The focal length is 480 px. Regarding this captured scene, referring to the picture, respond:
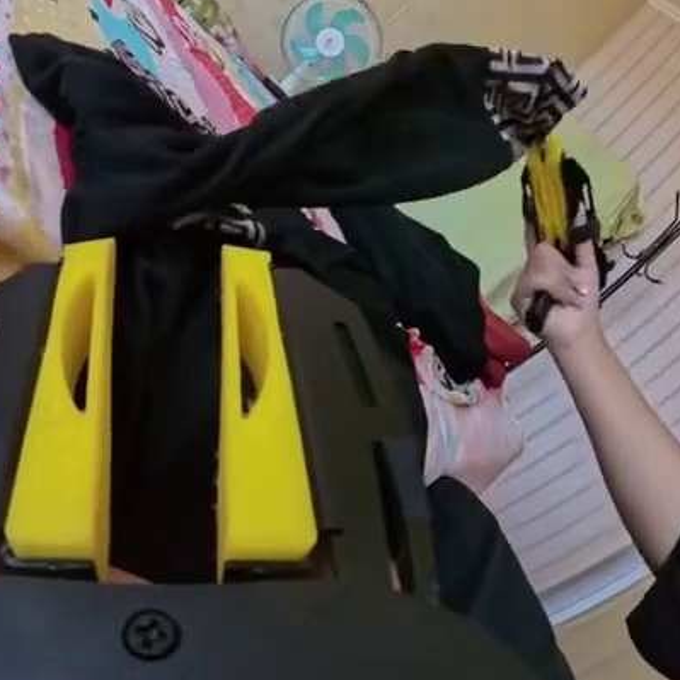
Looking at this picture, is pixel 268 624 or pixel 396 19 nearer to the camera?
pixel 268 624

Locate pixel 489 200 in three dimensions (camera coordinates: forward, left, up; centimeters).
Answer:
(252.6, -83.1, 70.4)

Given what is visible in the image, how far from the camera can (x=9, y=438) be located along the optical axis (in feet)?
0.21

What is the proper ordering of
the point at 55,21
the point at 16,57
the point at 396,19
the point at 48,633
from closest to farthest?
the point at 48,633, the point at 16,57, the point at 55,21, the point at 396,19

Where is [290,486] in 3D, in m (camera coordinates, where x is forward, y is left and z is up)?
(0.076, 0.007, -0.023)

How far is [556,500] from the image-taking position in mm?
2568

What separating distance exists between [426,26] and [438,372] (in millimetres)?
2016

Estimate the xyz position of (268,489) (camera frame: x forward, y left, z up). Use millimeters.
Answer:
(74, 10, -24)

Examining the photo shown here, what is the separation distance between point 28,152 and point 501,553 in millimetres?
623

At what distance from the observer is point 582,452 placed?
2.57 m

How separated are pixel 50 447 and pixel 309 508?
0.04m

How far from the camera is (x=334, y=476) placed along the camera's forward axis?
0.08 meters

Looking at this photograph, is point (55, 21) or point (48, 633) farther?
point (55, 21)

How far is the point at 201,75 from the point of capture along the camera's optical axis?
31.46 inches

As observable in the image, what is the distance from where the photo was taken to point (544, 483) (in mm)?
2613

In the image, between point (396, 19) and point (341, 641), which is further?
point (396, 19)

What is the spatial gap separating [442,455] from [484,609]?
0.22 meters

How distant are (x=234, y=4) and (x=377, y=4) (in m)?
0.69

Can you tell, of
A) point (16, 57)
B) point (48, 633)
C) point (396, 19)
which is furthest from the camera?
point (396, 19)

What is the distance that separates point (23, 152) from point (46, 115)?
0.215 feet

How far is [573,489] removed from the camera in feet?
8.35

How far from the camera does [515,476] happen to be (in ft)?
8.80

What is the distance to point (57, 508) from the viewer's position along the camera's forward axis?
0.06 m
